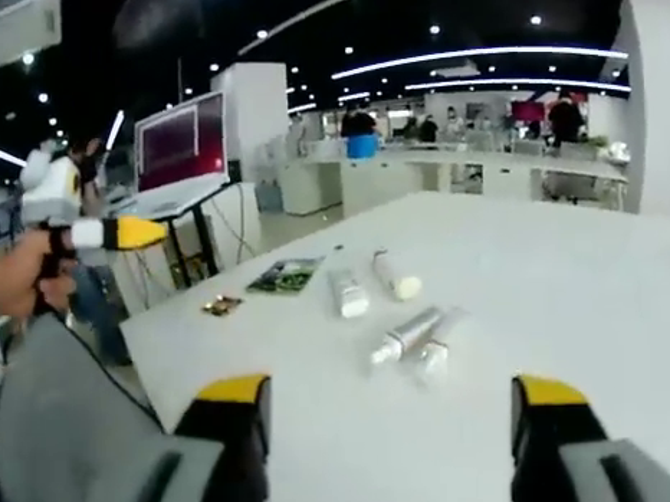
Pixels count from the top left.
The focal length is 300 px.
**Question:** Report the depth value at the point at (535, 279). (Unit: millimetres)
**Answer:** 436 millimetres or so.

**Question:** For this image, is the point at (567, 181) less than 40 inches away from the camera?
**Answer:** No.

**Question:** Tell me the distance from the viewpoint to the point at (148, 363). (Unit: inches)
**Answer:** Depth: 14.7 inches.

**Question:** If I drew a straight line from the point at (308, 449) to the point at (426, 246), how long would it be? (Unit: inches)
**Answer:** Straight line: 20.0 inches.

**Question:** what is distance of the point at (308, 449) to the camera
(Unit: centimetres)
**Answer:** Around 23.5 centimetres.

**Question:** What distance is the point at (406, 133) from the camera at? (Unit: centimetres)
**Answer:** 492.0 centimetres.

